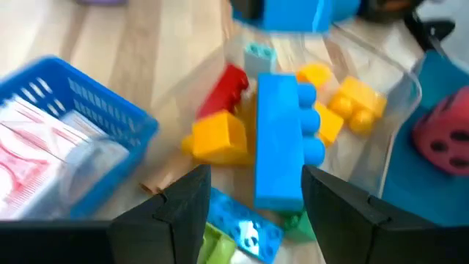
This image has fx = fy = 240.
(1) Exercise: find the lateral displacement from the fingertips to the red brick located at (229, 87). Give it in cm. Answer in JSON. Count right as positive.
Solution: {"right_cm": -1.6}
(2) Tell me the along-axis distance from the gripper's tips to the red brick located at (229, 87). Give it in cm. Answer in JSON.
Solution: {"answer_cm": 13.7}
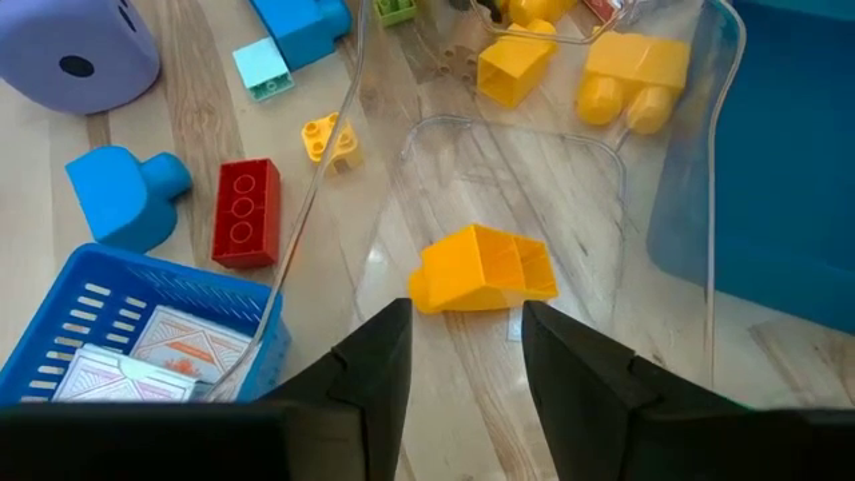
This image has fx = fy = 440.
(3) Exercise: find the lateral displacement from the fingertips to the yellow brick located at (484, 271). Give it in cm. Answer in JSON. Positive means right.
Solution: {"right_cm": 1.5}
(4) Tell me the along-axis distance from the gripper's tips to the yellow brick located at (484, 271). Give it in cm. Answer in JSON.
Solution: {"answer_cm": 8.6}
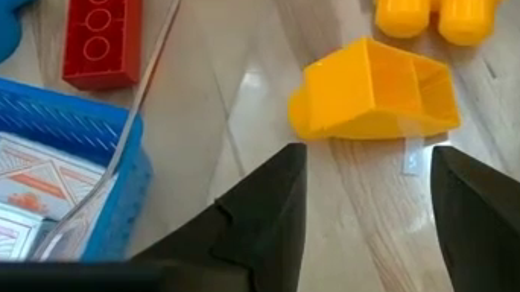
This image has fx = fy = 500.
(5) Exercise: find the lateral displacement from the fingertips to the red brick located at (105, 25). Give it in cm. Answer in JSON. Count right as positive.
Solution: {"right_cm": -12.4}
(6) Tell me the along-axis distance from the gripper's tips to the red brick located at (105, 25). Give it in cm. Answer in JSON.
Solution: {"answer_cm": 15.3}
